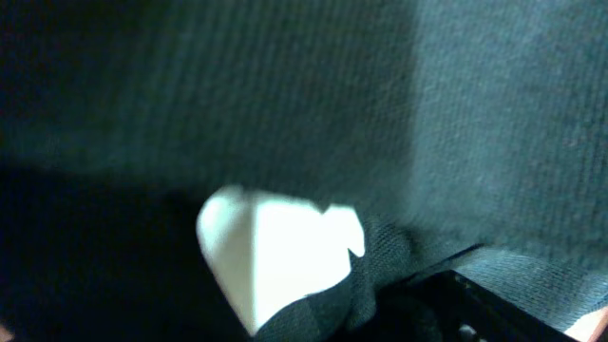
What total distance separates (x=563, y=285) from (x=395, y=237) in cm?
5.8

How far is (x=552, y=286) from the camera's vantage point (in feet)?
0.304

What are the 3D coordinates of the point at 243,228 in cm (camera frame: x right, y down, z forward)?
(-1.3, 1.2, 6.7)

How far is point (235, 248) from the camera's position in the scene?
6.8 centimetres

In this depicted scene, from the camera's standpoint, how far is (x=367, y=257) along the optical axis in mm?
81

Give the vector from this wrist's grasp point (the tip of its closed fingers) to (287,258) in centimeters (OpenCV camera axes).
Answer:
(-0.3, -1.4, -2.4)

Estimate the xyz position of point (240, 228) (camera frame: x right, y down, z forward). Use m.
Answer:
(-0.014, 0.012, 0.067)

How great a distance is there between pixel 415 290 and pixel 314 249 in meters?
0.035

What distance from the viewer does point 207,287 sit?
69mm

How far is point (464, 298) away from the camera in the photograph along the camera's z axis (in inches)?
3.08

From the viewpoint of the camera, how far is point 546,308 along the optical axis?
0.306ft

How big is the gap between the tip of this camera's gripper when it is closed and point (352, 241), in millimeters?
29

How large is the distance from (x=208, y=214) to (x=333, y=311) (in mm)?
42

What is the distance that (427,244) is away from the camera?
8.4cm

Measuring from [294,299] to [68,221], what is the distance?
5.1cm

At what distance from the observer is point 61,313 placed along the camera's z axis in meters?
0.061

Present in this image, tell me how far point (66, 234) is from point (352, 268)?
0.064 m

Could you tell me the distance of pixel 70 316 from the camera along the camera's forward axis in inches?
2.40

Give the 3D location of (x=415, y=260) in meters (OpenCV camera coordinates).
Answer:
(0.031, 0.025, 0.086)

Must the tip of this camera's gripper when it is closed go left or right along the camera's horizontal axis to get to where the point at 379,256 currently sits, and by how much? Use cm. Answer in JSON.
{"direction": "right", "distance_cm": 2.1}
